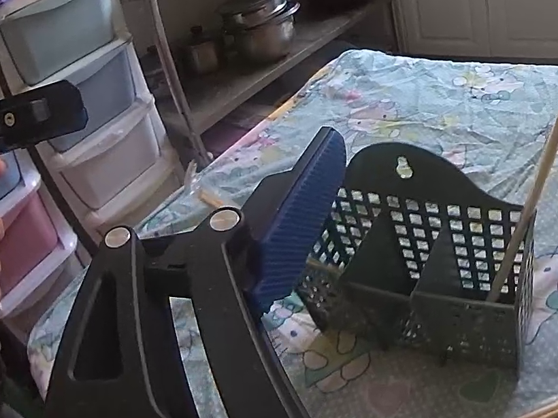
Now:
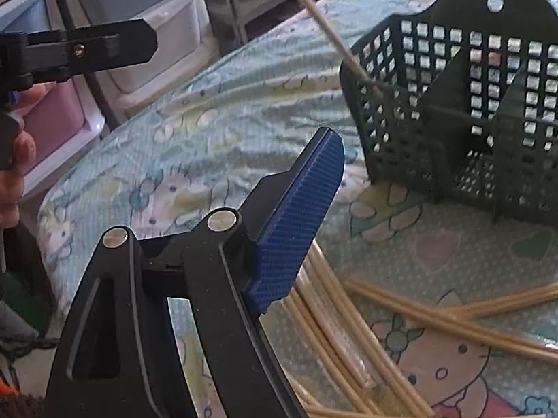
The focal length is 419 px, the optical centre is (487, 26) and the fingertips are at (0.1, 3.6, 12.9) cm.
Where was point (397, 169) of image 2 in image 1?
[342, 321]
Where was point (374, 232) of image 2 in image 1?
[328, 382]
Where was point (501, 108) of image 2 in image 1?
[430, 263]
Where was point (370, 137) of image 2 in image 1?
[310, 298]
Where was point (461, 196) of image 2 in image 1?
[405, 345]
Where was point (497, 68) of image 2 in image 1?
[420, 226]
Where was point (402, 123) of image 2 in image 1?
[331, 291]
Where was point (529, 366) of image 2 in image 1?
out of view
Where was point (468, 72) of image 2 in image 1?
[394, 230]
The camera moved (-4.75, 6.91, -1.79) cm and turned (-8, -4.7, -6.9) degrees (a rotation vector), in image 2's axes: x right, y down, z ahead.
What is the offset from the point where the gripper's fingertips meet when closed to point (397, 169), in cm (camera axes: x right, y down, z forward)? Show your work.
Match in image 1: (342, 321)
Lens distortion: too large to triangulate
Estimated depth ~ 31.1 cm
Right of the camera ~ -7.1 cm
Down from the camera ~ 11.3 cm
Offset = (right, down, depth) - fingertips = (-7.1, 11.3, 31.1) - (0.1, 3.6, 12.9) = (-7.2, 7.7, 18.2) cm
Would closing now pinch that exact spot? no
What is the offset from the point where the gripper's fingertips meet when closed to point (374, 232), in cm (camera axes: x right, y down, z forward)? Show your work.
Match in image 1: (328, 382)
Lens distortion: too large to triangulate
Estimated depth ~ 27.5 cm
Right of the camera ~ -8.4 cm
Down from the camera ~ 15.3 cm
Offset = (right, down, depth) - fingertips = (-8.4, 15.3, 27.5) - (0.1, 3.6, 12.9) = (-8.5, 11.7, 14.6) cm
Would closing now pinch that exact spot? no
